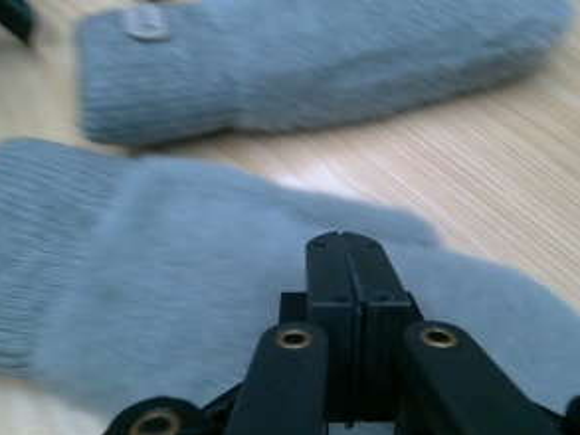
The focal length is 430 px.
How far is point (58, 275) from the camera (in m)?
0.142
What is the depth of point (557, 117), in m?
0.201
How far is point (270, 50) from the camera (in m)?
0.180
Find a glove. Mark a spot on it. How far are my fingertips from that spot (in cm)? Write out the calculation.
Where the fingertips would meet: pixel (338, 262), depth ≈ 11.2 cm
Glove: pixel (206, 66), depth ≈ 17.4 cm
Ahead = object depth - fingertip depth = 17.4 - 11.2 = 6.2 cm
Right of the fingertips ≈ -4.8 cm
Down from the fingertips ≈ -7.6 cm
Distance = √(ahead² + right² + down²) = √(6.2² + (-4.8)² + (-7.6)²) = 10.9 cm
